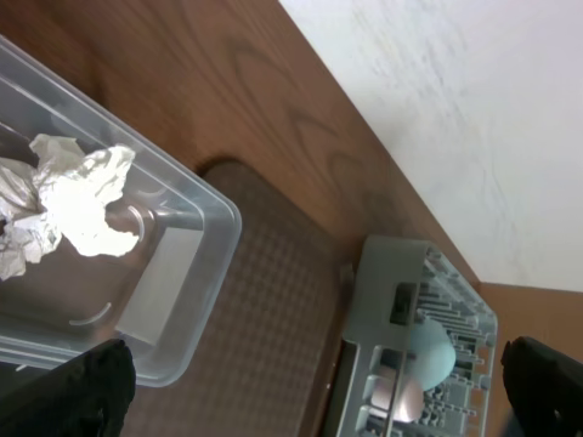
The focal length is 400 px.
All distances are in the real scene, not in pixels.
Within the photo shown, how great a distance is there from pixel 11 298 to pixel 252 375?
25.1 centimetres

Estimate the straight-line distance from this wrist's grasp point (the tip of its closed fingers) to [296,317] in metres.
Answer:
0.412

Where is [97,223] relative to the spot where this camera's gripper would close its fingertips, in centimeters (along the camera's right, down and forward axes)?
(-12.4, -3.1, 15.5)

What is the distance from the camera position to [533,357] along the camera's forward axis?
0.081 metres

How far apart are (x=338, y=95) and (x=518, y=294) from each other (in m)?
0.838

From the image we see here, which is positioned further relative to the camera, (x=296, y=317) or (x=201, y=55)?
(x=296, y=317)

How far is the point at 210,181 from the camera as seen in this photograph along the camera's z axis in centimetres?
39.3

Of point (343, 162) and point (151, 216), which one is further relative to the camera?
point (343, 162)

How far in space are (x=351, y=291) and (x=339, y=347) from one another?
0.266ft

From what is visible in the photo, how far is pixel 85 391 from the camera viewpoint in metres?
0.079

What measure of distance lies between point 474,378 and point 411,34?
2.433 feet

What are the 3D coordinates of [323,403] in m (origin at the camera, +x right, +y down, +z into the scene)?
(0.045, 0.254, 0.537)

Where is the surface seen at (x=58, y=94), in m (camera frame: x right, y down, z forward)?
(-0.122, -0.066, 0.215)

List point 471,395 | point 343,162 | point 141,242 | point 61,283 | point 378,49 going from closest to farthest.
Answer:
1. point 61,283
2. point 141,242
3. point 378,49
4. point 343,162
5. point 471,395

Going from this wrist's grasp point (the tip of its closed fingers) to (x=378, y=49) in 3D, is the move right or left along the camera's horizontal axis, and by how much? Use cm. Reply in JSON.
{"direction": "right", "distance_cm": 10.4}

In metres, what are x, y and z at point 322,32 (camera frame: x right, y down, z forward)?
(0.039, -0.234, 0.492)

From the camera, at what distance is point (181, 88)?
1.228ft

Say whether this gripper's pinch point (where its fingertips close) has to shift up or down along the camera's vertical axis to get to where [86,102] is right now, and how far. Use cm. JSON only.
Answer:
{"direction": "up", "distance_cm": 9.7}

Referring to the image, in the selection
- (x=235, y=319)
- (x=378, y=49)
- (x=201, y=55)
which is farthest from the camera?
(x=378, y=49)

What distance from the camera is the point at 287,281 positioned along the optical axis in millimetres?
482

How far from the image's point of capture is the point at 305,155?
511mm

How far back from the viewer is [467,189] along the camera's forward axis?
0.706 metres

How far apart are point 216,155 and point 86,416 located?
34.2 cm

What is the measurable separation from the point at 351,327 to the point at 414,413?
14.3cm

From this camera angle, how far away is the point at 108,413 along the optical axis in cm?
8.8

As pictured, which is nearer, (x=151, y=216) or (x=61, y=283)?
(x=61, y=283)

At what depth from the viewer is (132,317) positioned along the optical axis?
1.034 feet
